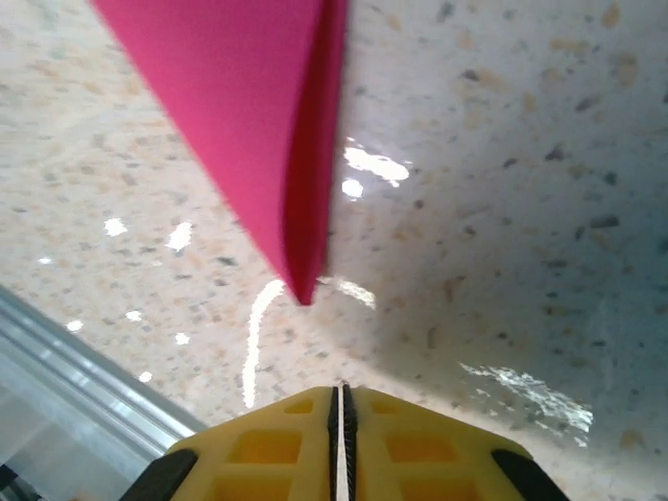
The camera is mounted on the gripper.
- From where this photo was taken, how far away is the point at (436, 284)? Round it.
- 3 inches
- Please identify which of the point at (297, 187) and the point at (277, 364) is nearest the camera.
- the point at (297, 187)
- How far does the camera sit from the point at (302, 244)? Round it.
- 3 inches
- What's the depth of the point at (204, 100) in this frame? Round it.
- 3 inches
- Any idea how far the point at (297, 187) is from the point at (517, 449)? Round it.
- 2 inches
